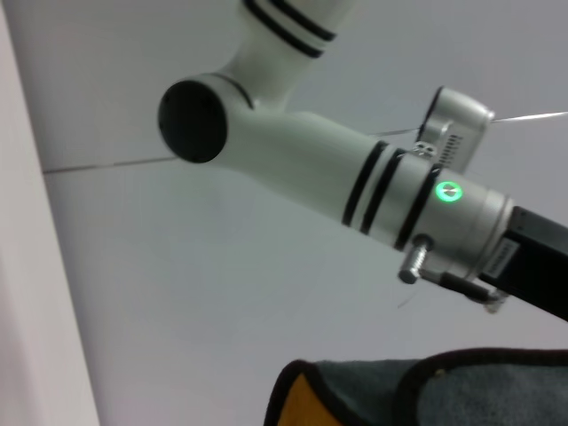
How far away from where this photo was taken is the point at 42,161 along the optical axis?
1.978 feet

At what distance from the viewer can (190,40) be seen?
581 mm

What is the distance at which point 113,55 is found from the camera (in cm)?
57.5

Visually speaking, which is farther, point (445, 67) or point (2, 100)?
point (445, 67)

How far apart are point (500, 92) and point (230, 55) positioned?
1.069 feet

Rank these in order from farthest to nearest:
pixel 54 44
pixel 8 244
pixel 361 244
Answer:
pixel 361 244
pixel 54 44
pixel 8 244

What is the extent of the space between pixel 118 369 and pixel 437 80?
1.775ft

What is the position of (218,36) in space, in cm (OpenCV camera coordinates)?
(-7.7, -19.2, 58.3)

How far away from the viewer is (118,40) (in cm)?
57.0

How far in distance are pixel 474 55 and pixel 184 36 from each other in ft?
1.090

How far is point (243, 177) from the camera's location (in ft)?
2.132

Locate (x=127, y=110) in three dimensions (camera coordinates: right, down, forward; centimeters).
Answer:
(-17.9, -11.5, 59.7)

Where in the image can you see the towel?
(479, 390)

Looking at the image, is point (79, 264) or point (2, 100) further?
point (79, 264)

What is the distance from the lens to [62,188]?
62.0 cm

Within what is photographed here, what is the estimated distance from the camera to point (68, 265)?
65.1 centimetres

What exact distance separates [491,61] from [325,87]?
0.658ft

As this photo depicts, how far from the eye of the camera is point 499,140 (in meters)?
0.675
